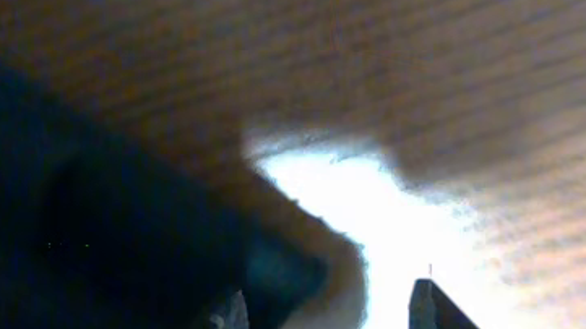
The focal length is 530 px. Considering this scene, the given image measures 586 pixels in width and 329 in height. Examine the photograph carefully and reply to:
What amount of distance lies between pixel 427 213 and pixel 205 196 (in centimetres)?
4.9

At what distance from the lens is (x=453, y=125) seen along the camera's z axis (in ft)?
0.36

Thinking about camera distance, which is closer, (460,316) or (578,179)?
(460,316)

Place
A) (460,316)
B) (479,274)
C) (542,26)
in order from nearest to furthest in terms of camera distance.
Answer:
1. (460,316)
2. (542,26)
3. (479,274)

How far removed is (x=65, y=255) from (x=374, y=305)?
0.232 ft

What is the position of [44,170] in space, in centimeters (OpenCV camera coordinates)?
(-5.2, 0.1, 11.4)

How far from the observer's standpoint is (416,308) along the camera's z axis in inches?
3.55

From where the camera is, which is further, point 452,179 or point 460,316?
point 452,179

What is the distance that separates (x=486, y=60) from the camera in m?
0.10

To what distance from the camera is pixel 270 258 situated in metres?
0.12

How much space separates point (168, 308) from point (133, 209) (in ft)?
0.08

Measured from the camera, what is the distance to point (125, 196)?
116 mm

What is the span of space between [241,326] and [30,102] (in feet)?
0.21

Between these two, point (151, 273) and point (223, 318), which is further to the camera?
point (151, 273)

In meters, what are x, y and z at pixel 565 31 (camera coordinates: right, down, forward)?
(0.055, -0.027, 0.101)

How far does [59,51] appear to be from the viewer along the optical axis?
0.11m

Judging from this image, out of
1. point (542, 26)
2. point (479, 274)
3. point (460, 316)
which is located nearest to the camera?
point (460, 316)

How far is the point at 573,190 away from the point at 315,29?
67 millimetres

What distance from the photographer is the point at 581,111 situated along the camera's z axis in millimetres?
106

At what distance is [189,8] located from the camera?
0.10 metres

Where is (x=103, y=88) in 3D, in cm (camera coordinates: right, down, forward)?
(-3.9, -1.6, 11.1)

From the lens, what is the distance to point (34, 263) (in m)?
0.12
